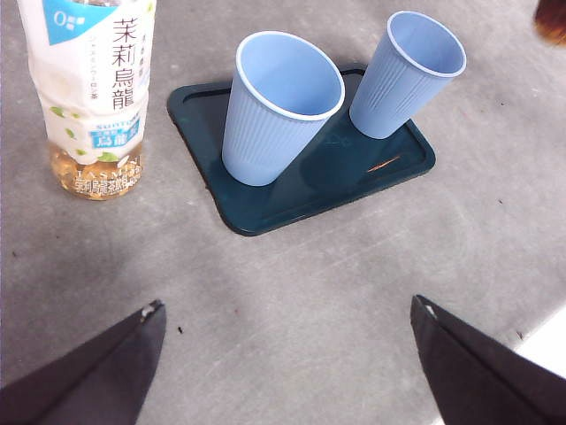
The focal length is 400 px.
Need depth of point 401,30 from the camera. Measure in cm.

about 39.2 cm

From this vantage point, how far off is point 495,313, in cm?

about 39.1 cm

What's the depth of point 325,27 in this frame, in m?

about 0.518 m

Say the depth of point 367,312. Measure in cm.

about 34.4 cm

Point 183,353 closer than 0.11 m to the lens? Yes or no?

no

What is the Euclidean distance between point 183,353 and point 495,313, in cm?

about 29.5 cm

